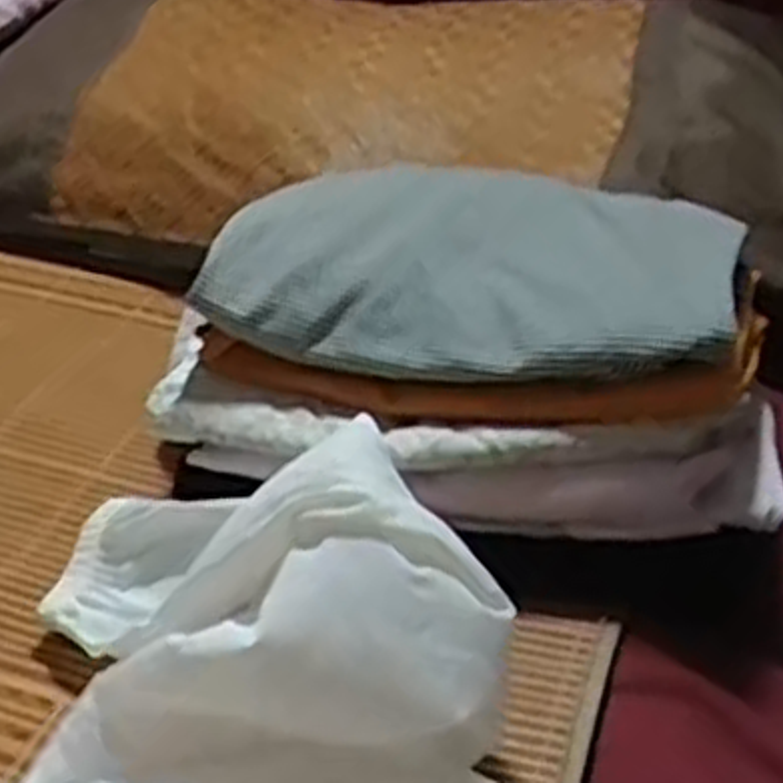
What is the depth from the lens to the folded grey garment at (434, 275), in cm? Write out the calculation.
Edge pixels: (200, 264), (734, 296)
Physical size parallel to the image plane: about 26.9 cm
Size in the image = sqrt((734 - 200)^2 + (296 - 264)^2) = 535 px
Focal length: about 1310 px
Depth = focal length * physical size / size in the image = 1310 * 26.9 / 535 = 65.9 cm
